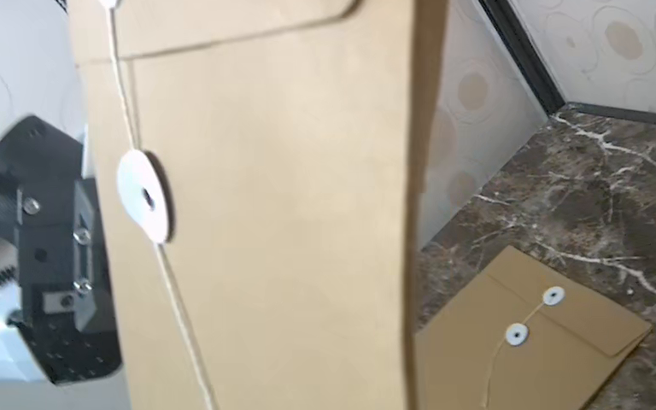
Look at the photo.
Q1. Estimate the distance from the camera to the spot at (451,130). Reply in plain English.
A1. The camera sees the spot at (451,130) at a depth of 93.9 centimeters.

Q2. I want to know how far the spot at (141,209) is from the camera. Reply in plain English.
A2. The distance between the camera and the spot at (141,209) comes out to 16.6 centimeters.

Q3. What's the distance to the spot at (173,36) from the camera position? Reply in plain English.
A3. In this image, the depth of the spot at (173,36) is roughly 12.6 centimeters.

